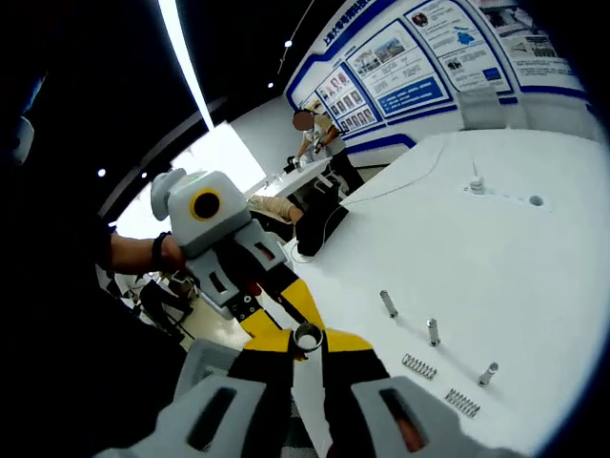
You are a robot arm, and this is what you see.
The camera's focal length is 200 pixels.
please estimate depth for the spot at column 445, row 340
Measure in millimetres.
196 millimetres
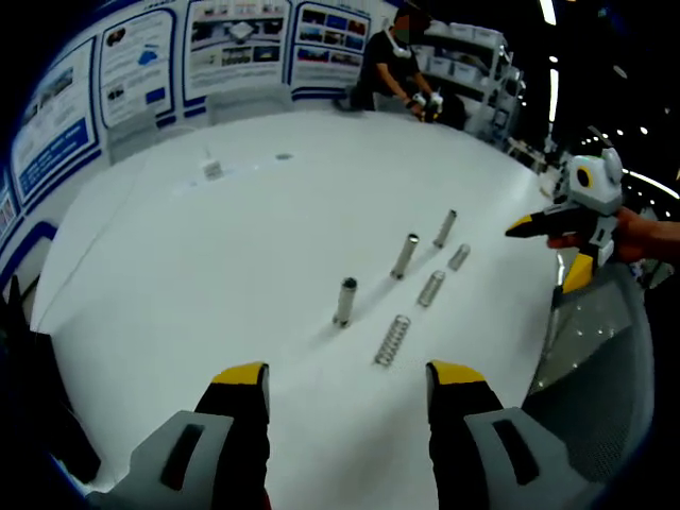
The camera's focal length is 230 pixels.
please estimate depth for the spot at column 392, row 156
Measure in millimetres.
552 millimetres
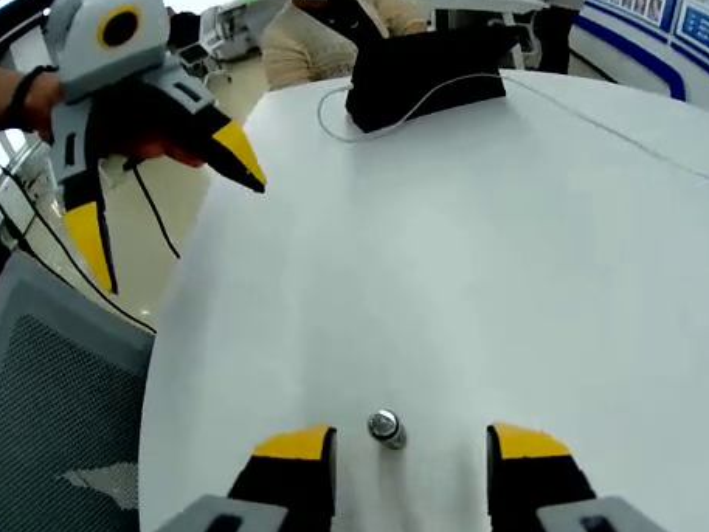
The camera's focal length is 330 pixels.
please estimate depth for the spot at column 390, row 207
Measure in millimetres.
290 millimetres
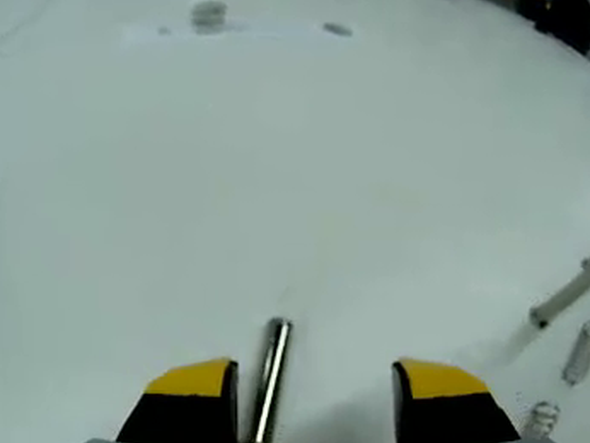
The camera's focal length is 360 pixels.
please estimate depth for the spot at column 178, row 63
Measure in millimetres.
279 millimetres
